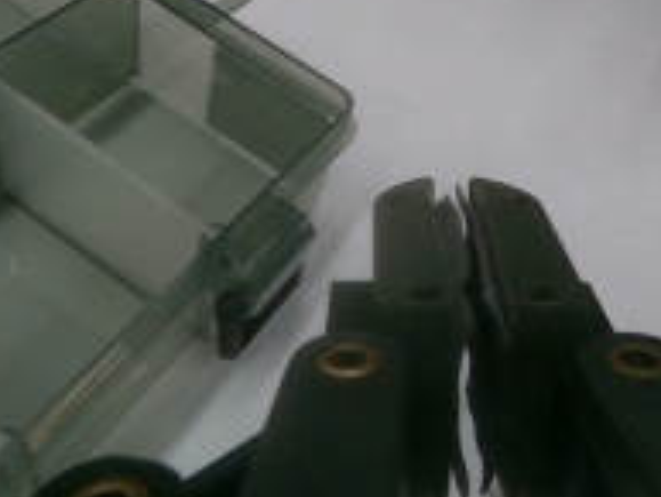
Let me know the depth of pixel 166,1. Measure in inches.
7.1 inches
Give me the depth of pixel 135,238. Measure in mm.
157 millimeters
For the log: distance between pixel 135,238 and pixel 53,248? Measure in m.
0.031 meters
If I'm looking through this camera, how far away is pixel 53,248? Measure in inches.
6.9 inches
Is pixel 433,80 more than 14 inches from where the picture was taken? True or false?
false
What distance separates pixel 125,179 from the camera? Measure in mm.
143 millimeters
